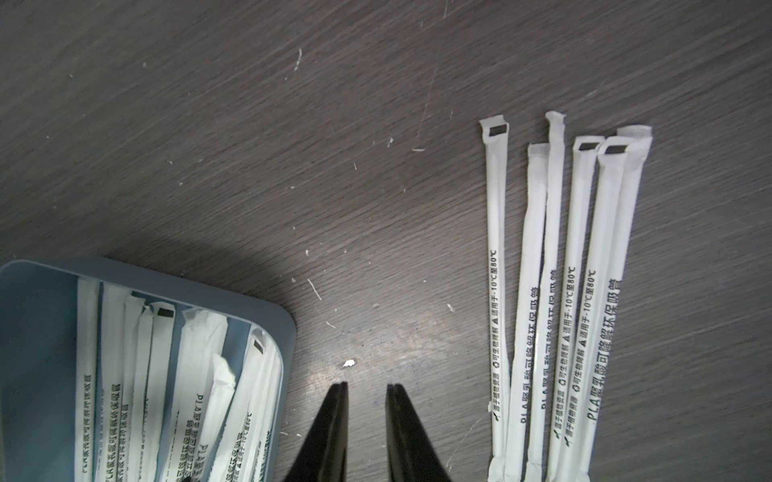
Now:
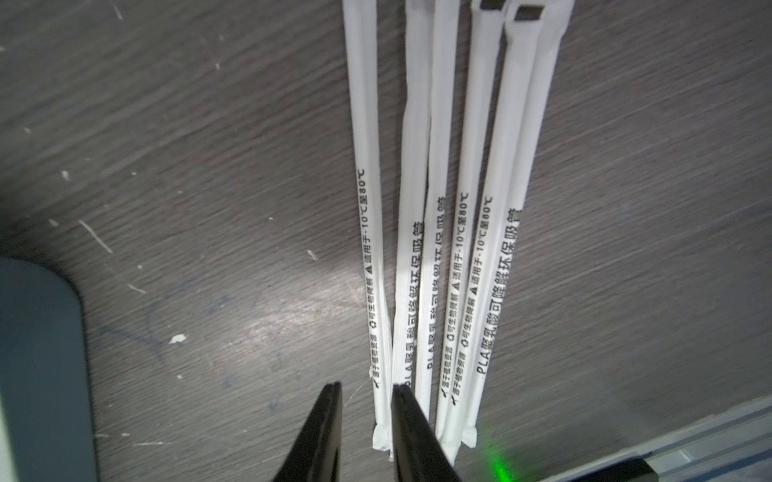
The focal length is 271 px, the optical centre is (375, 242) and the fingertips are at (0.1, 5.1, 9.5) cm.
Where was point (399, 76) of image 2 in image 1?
[521, 190]
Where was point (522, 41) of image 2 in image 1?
[612, 166]
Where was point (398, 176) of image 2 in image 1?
[518, 254]
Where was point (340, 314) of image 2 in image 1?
[468, 354]
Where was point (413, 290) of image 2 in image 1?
[530, 339]
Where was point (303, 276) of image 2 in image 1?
[443, 323]
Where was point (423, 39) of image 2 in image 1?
[541, 171]
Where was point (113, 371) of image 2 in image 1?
[302, 383]
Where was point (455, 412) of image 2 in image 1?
[569, 454]
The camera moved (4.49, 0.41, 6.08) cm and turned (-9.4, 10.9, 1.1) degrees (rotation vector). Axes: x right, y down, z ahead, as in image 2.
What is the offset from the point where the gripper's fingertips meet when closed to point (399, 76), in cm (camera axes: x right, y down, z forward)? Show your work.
In image 1: (521, 190)
Lens distortion: small
Without the rotation = (521, 190) rotated by (9.4, -10.9, -1.1) degrees = (463, 146)
Shift in y = 146 - 76 = 70 px
Pixels from centre = 146 - 242 = -96 px
Depth = (focal length × move down - pixels from centre × move ahead) / shift = (271 × 0.41 - (-96) × 6.08) / 70 = (111.11 - (-583.68)) / 70 = 694.79 / 70 = 9.9 cm
Right of the camera ≈ 0.9 cm
Down from the camera ≈ -5.7 cm
Offset = (right, down, depth) - fingertips = (0.9, -5.7, 9.9) - (0.1, 5.1, 9.5) = (0.8, -10.8, 0.4) cm
If I closed now, would that point be between the fingertips? no
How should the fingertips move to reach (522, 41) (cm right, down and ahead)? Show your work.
In image 1: (612, 166)
Lens distortion: small
Without the rotation = (612, 166) rotated by (9.4, -10.9, -1.1) degrees = (542, 125)
Shift in y = 125 - 41 = 84 px
Pixels from centre = 125 - 242 = -117 px
Depth = (focal length × move down - pixels from centre × move ahead) / shift = (271 × 0.41 - (-117) × 6.08) / 84 = (111.11 - (-711.36)) / 84 = 822.47 / 84 = 9.8 cm
Right of the camera ≈ 5.4 cm
Down from the camera ≈ -6.8 cm
Offset = (right, down, depth) - fingertips = (5.4, -6.8, 9.8) - (0.1, 5.1, 9.5) = (5.3, -11.9, 0.3) cm
If I closed now, would that point be between the fingertips? no
